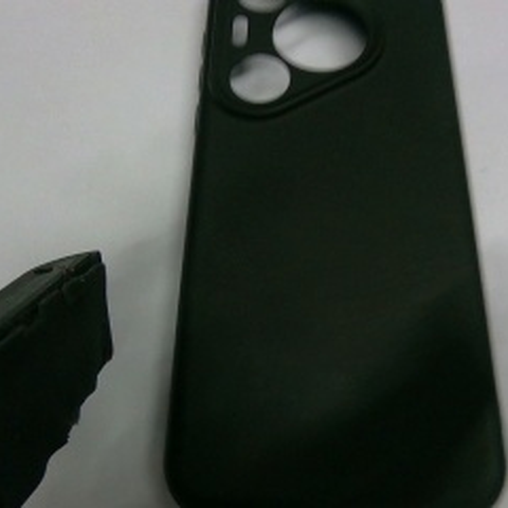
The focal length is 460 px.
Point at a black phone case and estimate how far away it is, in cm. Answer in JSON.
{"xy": [333, 401], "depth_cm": 11.1}
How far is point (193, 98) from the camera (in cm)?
15.0
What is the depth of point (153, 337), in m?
0.123
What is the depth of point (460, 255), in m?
0.125
